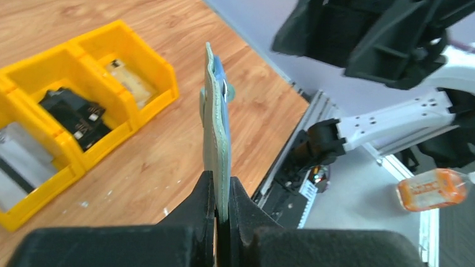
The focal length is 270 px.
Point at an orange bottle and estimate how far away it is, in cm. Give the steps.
Location: (437, 188)
Edge pixels: (436, 168), (445, 206)
Apparent size = √((445 − 436)² + (206 − 168)²) = 39 px
True size ≈ 10.4 cm
Distance from the camera = focal length × true size ÷ apparent size = 270 × 10.4 ÷ 39 = 72.0 cm
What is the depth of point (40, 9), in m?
0.532
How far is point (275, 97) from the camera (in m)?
0.758
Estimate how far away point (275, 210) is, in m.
0.589
